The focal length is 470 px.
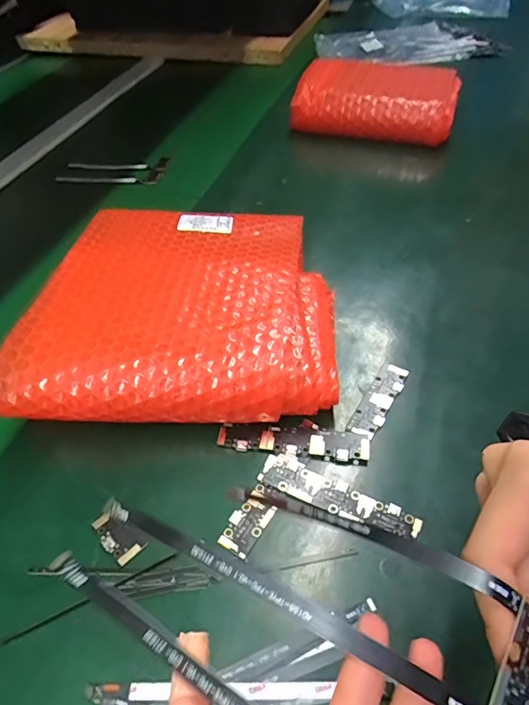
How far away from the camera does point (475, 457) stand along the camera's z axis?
33.0 centimetres

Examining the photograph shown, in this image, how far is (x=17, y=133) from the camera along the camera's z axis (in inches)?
41.94

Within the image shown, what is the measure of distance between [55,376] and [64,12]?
97.3 cm

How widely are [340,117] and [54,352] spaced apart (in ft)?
1.507

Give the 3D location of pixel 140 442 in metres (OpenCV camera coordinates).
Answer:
(-0.091, 0.066, 0.342)

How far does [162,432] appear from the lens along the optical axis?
0.348 metres

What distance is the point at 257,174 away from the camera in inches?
22.01

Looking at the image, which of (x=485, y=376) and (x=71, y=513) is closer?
(x=71, y=513)

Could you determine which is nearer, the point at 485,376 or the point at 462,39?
the point at 485,376

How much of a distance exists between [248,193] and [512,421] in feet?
1.333

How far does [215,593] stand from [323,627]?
14.9 cm

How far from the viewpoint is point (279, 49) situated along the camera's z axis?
2.563ft

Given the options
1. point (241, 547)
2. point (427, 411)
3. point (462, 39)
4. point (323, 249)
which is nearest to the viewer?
point (241, 547)

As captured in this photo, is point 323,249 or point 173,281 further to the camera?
point 323,249

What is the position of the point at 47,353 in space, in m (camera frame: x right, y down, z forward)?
(-0.151, 0.001, 0.325)

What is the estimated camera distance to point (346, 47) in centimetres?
75.3

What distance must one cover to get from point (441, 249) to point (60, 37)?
0.909 meters

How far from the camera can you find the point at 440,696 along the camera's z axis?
137 mm

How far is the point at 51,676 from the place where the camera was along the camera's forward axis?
0.258 m

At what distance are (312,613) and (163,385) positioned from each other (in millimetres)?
198

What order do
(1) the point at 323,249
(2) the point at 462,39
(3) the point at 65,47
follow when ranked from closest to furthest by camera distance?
(1) the point at 323,249 → (2) the point at 462,39 → (3) the point at 65,47

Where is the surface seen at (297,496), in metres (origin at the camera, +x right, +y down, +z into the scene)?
(0.022, 0.097, 0.315)

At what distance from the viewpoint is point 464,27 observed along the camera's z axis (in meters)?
0.697
